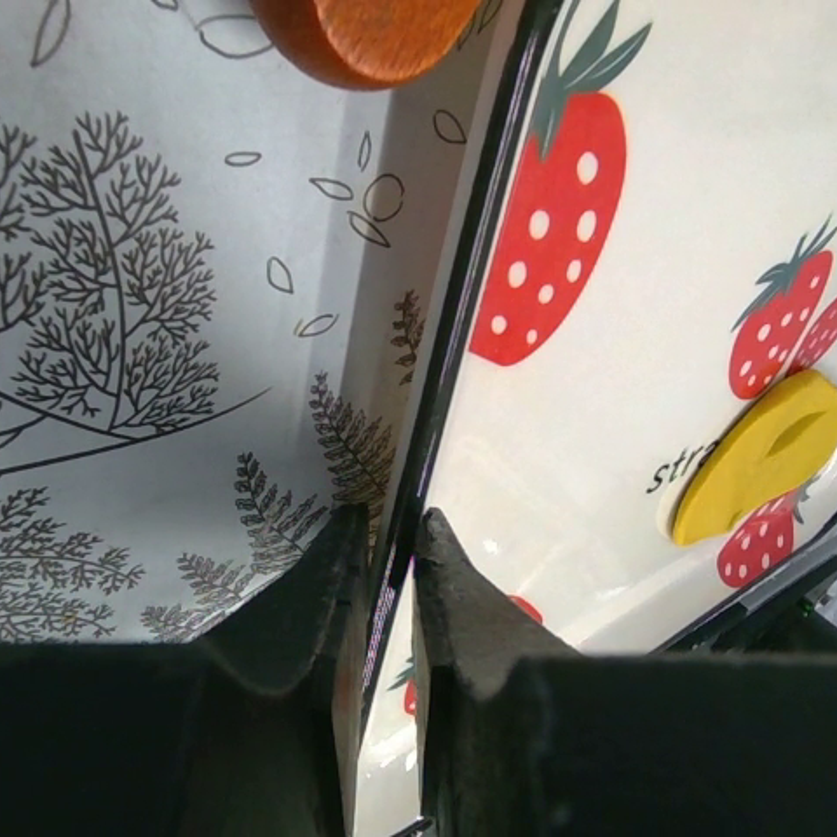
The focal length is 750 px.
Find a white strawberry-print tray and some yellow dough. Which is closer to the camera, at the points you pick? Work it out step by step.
White strawberry-print tray: at (796, 166), depth ≈ 17.5 cm
Yellow dough: at (780, 443), depth ≈ 28.3 cm
Comparison: 17.5 < 28.3
Closer: white strawberry-print tray
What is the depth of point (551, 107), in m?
0.117
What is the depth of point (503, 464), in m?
0.171
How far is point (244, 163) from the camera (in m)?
0.093
